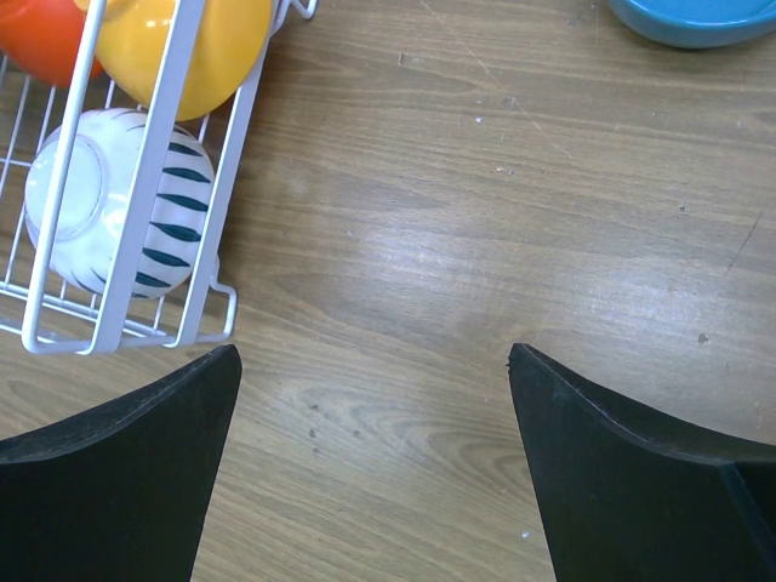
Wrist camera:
<question>how far ahead of the gripper tips is the blue bowl at (677, 23) along its axis
[A] 8.8cm
[B] 14.9cm</question>
<answer>B</answer>
<question>Lateral offset, tool tip to the blue bowl at (677, 23)?
[A] right 13.7cm
[B] left 13.7cm</question>
<answer>A</answer>
